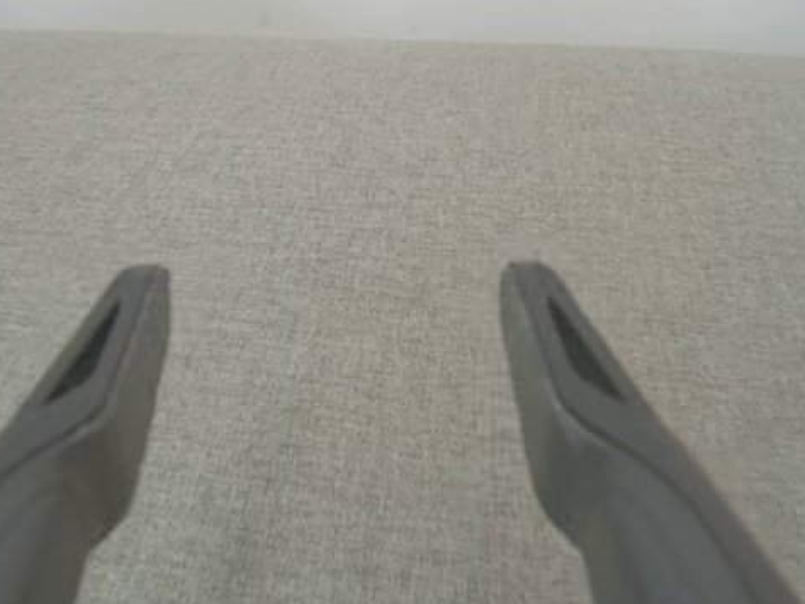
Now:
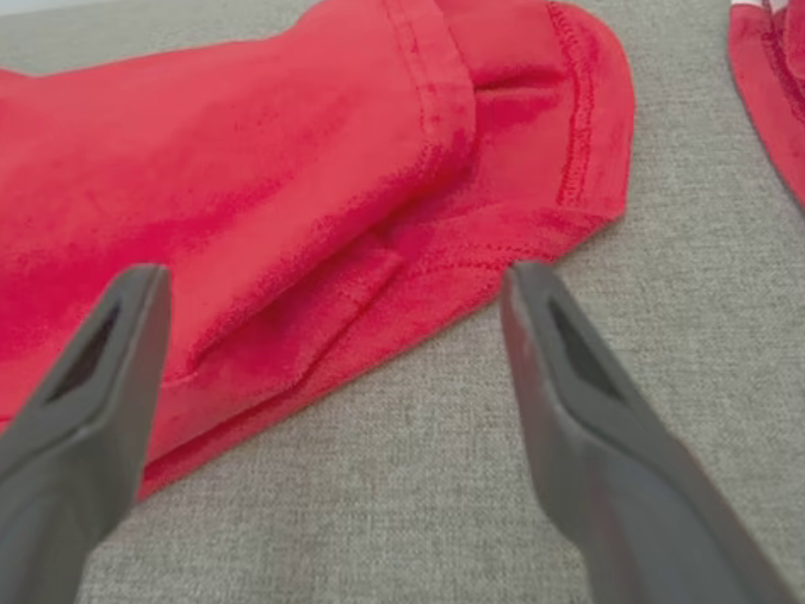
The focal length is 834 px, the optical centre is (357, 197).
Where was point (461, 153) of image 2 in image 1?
hidden
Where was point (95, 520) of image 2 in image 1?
on the gripper
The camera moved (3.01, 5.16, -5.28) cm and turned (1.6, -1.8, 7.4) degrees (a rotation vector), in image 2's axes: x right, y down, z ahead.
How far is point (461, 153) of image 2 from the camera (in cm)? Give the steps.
In image 1: hidden, so can't triangulate
Depth: about 19.9 cm
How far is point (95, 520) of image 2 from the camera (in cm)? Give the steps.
In image 1: it moves with the camera, so can't triangulate
Depth: about 8.2 cm
